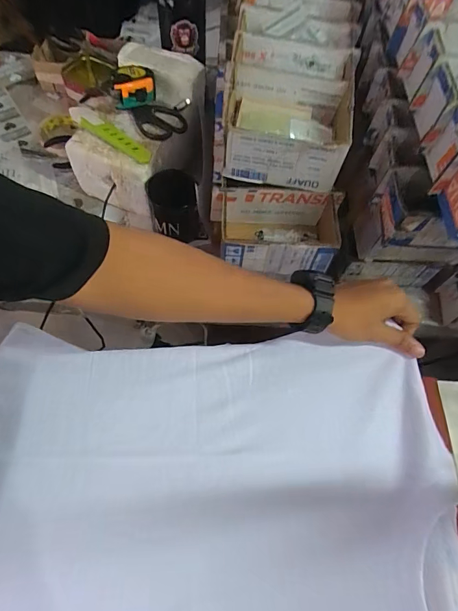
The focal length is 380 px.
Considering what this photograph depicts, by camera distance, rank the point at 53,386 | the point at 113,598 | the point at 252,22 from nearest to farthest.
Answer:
the point at 113,598
the point at 53,386
the point at 252,22

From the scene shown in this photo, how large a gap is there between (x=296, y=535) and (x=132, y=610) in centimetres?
16.0

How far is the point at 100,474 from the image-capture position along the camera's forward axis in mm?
377

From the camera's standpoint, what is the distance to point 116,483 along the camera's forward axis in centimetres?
37.6

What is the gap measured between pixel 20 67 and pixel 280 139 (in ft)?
2.273

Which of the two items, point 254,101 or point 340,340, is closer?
point 340,340

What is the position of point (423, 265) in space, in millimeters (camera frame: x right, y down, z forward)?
(301, -62, 588)

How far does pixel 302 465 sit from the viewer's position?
386mm

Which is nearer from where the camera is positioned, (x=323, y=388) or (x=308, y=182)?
(x=323, y=388)

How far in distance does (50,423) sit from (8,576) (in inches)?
5.19

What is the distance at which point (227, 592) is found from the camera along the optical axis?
13.53 inches

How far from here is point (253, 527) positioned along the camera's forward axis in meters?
0.365

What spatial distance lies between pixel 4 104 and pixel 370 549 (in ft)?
3.189

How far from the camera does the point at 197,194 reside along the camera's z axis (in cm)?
58.1

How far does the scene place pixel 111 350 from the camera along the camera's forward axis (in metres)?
0.440

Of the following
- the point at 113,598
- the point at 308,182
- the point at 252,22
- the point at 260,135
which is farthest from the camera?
the point at 252,22

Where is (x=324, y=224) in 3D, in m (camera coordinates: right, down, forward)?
(0.148, -0.126, 0.586)

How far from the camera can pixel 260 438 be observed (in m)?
0.399

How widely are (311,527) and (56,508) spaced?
0.244 meters

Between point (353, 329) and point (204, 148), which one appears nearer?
point (353, 329)

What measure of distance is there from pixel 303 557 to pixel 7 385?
0.350 meters

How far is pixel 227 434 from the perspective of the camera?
1.319 ft

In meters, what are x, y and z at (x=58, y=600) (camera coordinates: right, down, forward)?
(-0.149, 0.258, 0.331)
